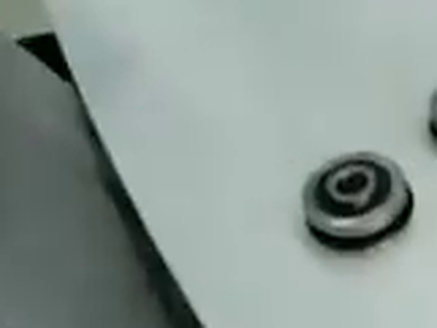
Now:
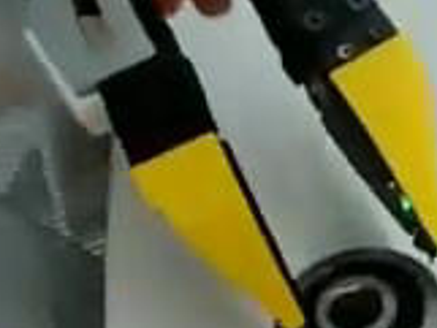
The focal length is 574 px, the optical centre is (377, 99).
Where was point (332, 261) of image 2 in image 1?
[332, 162]
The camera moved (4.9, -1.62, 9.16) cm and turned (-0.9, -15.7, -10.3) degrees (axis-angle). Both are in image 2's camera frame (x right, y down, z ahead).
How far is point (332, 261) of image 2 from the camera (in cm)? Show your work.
Match in image 1: (332, 162)
Lens distortion: too large to triangulate
Depth by eye: about 14.1 cm
